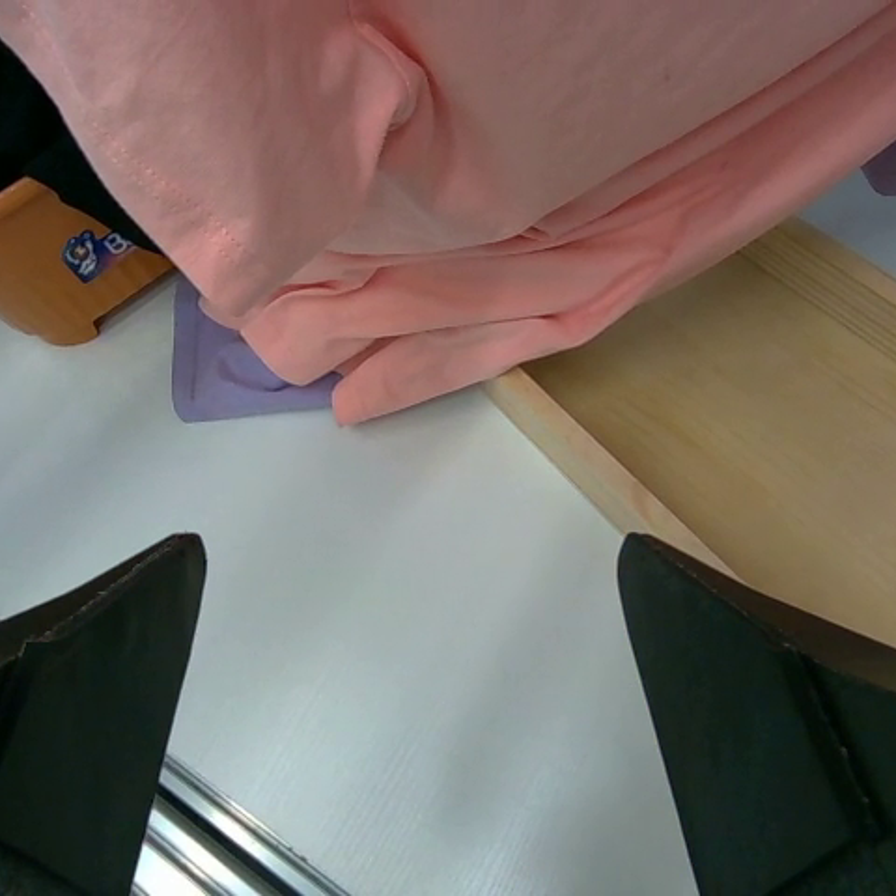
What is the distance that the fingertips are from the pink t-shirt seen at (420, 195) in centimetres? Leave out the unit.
22.2
